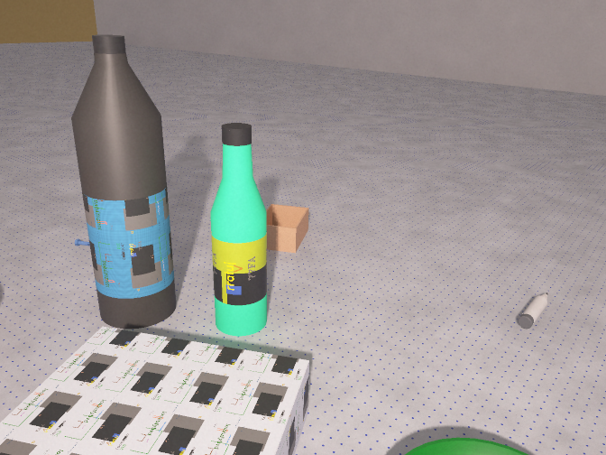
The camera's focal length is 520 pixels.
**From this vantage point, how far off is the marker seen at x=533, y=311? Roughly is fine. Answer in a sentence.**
Relative to the camera, the marker seen at x=533, y=311 sits at a depth of 0.61 meters.

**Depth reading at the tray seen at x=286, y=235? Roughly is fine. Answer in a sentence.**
The tray seen at x=286, y=235 appears at a camera distance of 0.78 meters.

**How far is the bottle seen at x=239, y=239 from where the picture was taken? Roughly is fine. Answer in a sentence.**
The bottle seen at x=239, y=239 is at a depth of 0.54 meters.

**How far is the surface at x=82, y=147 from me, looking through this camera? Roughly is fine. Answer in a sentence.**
The surface at x=82, y=147 lies at roughly 0.52 meters from the camera.

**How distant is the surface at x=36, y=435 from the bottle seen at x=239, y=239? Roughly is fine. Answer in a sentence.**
In the real scene, the bottle seen at x=239, y=239 and the surface at x=36, y=435 are separated by 0.25 meters, point to point.

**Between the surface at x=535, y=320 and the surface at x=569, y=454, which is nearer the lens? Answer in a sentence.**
Depth-wise, of the surface at x=569, y=454 and the surface at x=535, y=320, the nearer is the surface at x=569, y=454.

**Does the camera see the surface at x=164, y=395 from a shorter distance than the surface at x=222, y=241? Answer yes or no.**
yes

